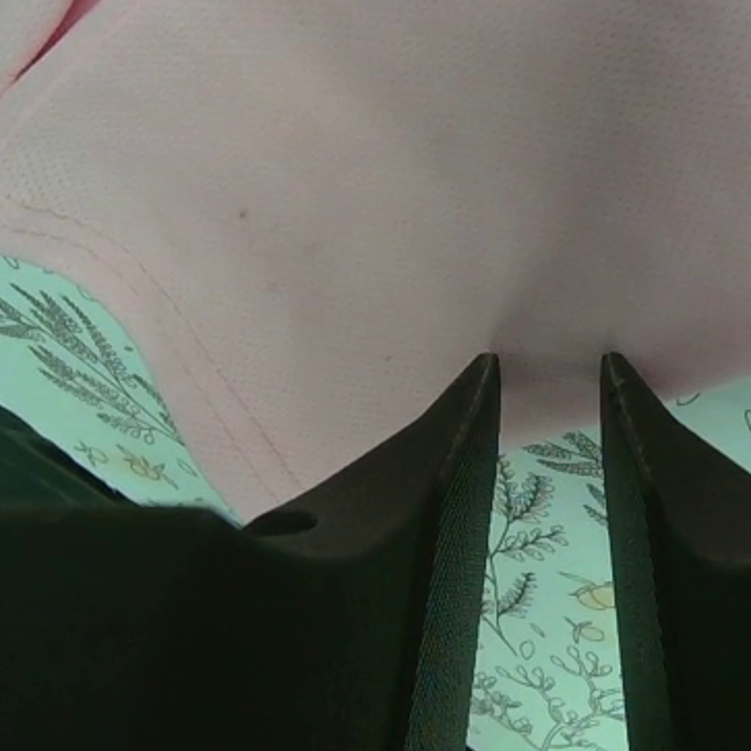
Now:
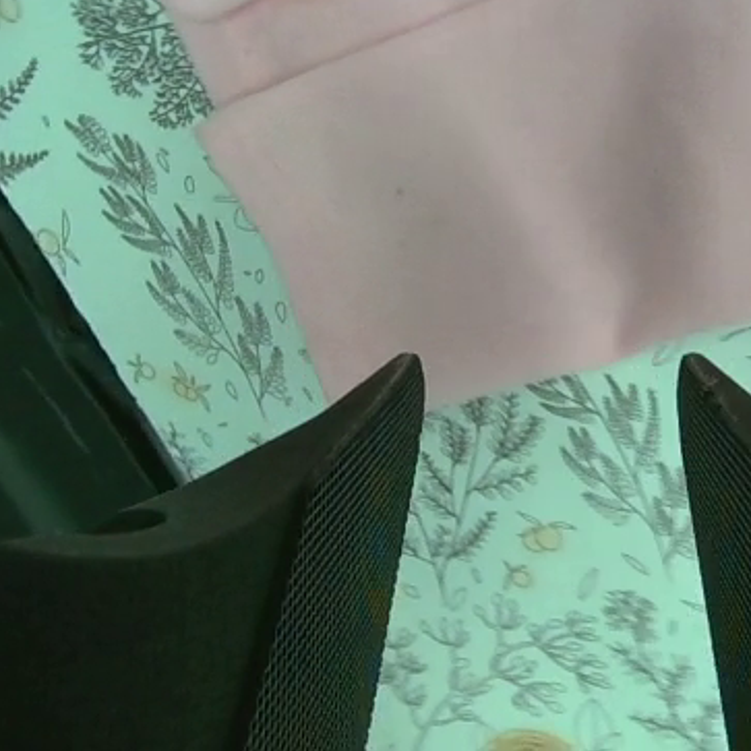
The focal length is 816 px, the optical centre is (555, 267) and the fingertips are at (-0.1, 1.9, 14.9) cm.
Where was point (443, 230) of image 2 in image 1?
[322, 257]
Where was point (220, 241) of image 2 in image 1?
[80, 317]
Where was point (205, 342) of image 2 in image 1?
[133, 423]
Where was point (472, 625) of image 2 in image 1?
[554, 672]
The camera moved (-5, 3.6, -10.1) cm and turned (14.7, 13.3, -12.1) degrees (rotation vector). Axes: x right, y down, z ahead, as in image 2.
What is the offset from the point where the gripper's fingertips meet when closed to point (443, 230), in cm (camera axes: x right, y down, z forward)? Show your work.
Same point in image 1: (322, 257)
Lens distortion: small
With the camera's turn undone = (322, 257) rotated by (-14.7, -13.3, 12.1) degrees = (75, 402)
Disparity in x = 75 - 443 = -368 px
Pixels from centre = 75 - 555 = -480 px
Depth = (focal length * move right - pixels from centre * move ahead) / disparity = (816 * (-5) - (-480) * (-10.1)) / (-368) = (-4080 - 4848) / (-368) = -8928 / (-368) = 24.3 cm
Right of the camera = (x - centre x) * depth / focal length = (443 - 555) * 24.3 / 816 = -3.3 cm
Down from the camera = (y - centre y) * depth / focal length = (230 - 267) * 24.3 / 816 = -1.1 cm
From the fingertips = (right, down, depth) - fingertips = (-3.3, -1.1, 24.3) - (-0.1, 1.9, 14.9) = (-3.2, -3.0, 9.4) cm
Would the fingertips close on that exact spot? no
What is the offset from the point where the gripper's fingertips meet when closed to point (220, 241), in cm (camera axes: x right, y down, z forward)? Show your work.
Same point in image 1: (80, 317)
Lens distortion: small
With the camera's turn undone = (80, 317) rotated by (-14.7, -13.3, 12.1) degrees = (-270, 415)
Disparity in x = -270 - 220 = -490 px
Pixels from centre = -270 - 555 = -825 px
Depth = (focal length * move right - pixels from centre * move ahead) / disparity = (816 * (-5) - (-825) * (-10.1)) / (-490) = (-4080 - 8332.5) / (-490) = -12412.5 / (-490) = 25.3 cm
Right of the camera = (x - centre x) * depth / focal length = (220 - 555) * 25.3 / 816 = -10.4 cm
Down from the camera = (y - centre y) * depth / focal length = (241 - 267) * 25.3 / 816 = -0.8 cm
From the fingertips = (right, down, depth) - fingertips = (-10.4, -0.8, 25.3) - (-0.1, 1.9, 14.9) = (-10.3, -2.7, 10.4) cm
Would the fingertips close on that exact spot? no
